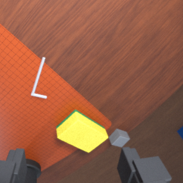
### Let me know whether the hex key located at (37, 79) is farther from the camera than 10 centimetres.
yes

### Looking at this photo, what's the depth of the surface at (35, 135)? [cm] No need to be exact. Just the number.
38

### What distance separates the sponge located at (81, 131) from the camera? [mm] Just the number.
355

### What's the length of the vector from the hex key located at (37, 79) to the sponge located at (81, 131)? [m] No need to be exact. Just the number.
0.13

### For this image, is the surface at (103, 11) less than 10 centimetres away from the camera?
no

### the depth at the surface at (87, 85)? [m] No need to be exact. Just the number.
0.34

